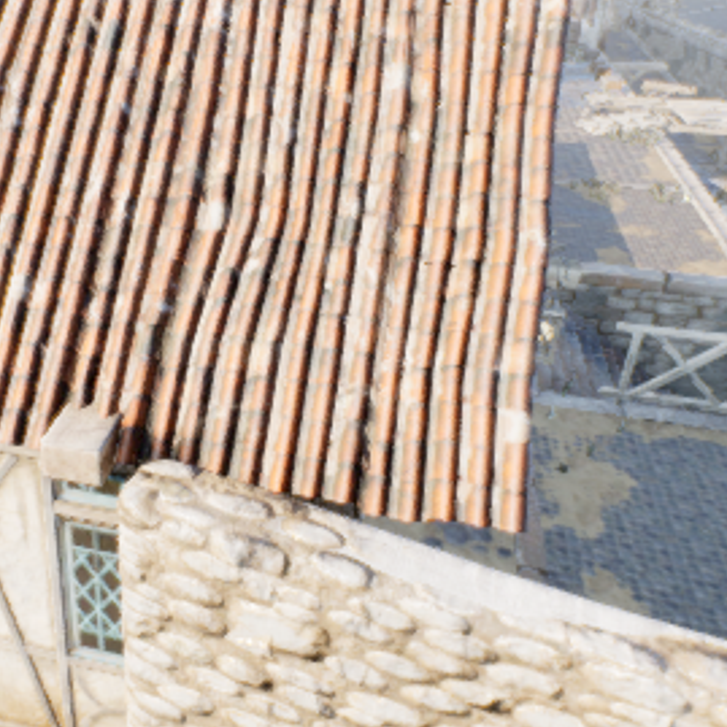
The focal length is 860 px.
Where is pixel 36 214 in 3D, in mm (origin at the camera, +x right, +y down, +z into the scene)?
(-2185, -993, 5439)

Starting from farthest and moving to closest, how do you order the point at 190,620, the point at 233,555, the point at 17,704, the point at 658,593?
the point at 658,593 → the point at 17,704 → the point at 190,620 → the point at 233,555

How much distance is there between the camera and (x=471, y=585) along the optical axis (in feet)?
15.2

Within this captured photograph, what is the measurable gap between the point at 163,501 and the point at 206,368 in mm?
883

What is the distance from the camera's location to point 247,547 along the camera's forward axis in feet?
15.2

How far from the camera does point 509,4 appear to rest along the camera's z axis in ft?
19.5

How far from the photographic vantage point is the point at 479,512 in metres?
5.00

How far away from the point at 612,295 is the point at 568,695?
1240 centimetres

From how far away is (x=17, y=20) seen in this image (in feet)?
19.2

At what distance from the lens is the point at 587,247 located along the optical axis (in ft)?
55.3

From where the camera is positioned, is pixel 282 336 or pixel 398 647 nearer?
pixel 398 647

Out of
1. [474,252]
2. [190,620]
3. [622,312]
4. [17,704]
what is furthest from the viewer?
[622,312]

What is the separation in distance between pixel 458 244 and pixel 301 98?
4.73 feet

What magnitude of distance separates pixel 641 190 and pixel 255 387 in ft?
54.4

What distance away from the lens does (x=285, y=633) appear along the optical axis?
190 inches

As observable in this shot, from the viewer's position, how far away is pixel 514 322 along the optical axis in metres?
5.35

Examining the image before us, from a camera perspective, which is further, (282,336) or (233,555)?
(282,336)

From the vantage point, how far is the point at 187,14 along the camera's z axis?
5.88m

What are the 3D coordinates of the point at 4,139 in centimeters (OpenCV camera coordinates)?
(-250, -156, 561)

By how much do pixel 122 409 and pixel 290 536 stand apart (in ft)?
4.41

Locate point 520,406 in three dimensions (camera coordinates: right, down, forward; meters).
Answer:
(0.83, 0.24, 5.16)

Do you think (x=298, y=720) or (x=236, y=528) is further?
(x=298, y=720)

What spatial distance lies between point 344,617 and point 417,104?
3.24 metres
